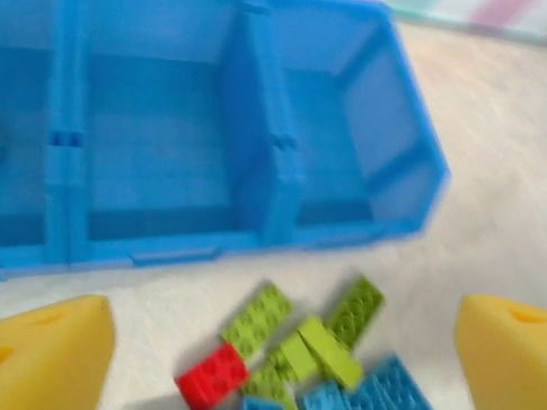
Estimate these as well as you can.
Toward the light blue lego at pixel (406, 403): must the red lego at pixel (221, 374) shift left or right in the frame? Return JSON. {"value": "right"}
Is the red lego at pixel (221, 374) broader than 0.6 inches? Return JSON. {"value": true}
